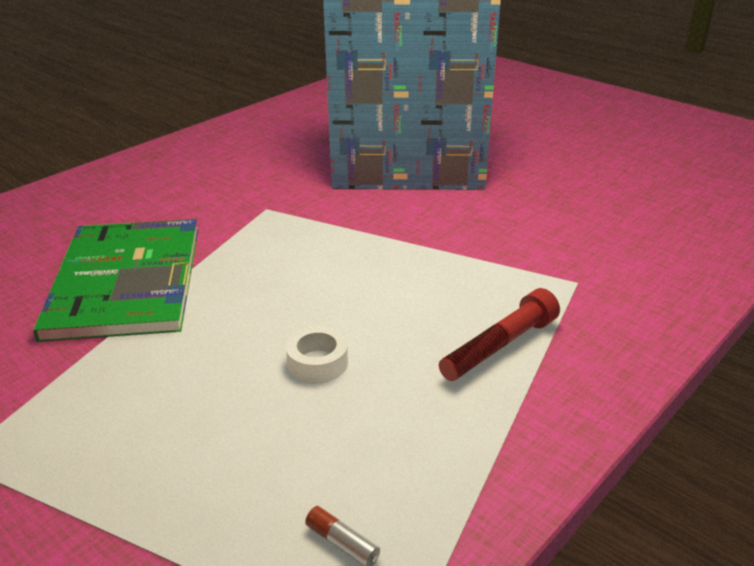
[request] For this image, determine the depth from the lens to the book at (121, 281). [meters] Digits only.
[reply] 0.699
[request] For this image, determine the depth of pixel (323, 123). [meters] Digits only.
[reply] 1.044
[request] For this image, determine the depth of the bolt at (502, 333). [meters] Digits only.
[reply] 0.616
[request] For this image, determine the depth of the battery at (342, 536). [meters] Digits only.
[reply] 0.466
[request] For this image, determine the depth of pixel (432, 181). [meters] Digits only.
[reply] 0.870
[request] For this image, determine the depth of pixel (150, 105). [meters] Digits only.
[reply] 2.792
